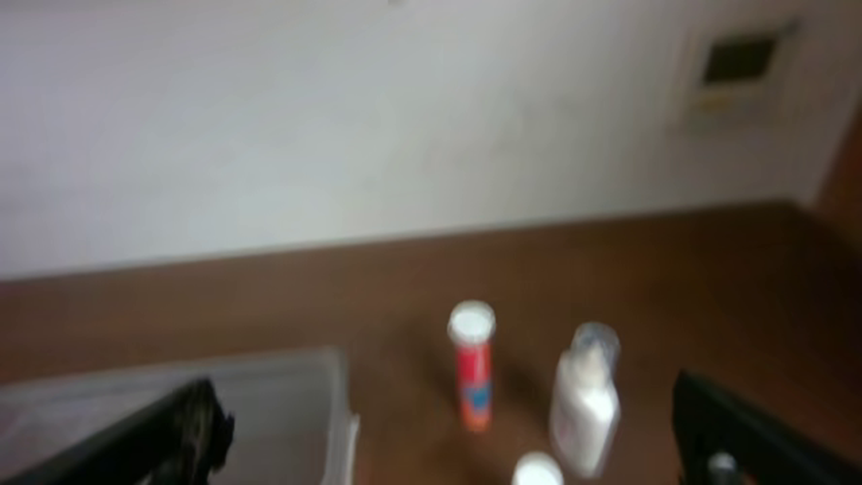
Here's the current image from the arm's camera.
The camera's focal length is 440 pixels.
To bring the tool in line with the white calamine bottle seen at (585,406), nudge it right.
The camera's distance to the white calamine bottle seen at (585,406) comes out to three hundred twenty-three millimetres.
The fingertips would draw even with the white cap seen at (472,321) after a forward move of two hundred thirteen millimetres.
Right now, the container seen at (279,390) is three hundred forty-nine millimetres from the gripper tips.
The end-effector-frame vertical offset from the gripper line to the white calamine bottle seen at (585,406) comes out to one hundred seventy-four millimetres down.
